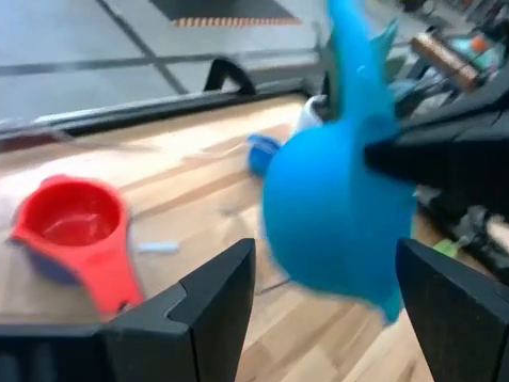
1. So if I just push forward from here, do I pass within 23 mm of the light blue cup seen at <337, 208>? (yes/no)
yes
2. Would lining up on the red cup seen at <73, 219> mean heading right? (yes/no)
no
3. Range to the red cup seen at <73, 219> (mm)?
328
